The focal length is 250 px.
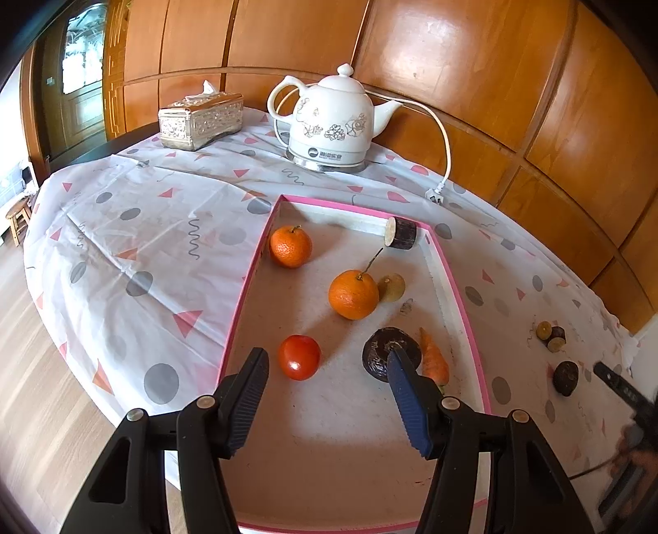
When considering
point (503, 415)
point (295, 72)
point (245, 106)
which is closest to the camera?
point (503, 415)

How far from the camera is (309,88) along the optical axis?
1.081 feet

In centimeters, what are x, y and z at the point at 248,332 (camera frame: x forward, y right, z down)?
(18.2, -5.9, 3.5)

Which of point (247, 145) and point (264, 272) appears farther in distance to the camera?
point (247, 145)

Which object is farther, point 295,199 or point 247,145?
point 247,145

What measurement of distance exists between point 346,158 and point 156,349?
388mm

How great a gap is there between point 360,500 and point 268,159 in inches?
18.50

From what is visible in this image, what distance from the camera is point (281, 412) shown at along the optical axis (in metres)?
0.150

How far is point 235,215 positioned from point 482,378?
0.987 ft

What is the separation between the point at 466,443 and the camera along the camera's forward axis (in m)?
0.054

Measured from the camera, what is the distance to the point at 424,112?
388 millimetres

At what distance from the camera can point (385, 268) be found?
26.2 centimetres

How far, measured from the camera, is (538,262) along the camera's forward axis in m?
0.339

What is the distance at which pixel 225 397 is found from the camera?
0.078 meters

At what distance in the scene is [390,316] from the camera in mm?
221

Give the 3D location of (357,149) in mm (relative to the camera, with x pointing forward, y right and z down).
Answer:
(382, 52, -231)

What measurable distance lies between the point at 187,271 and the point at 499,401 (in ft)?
1.058
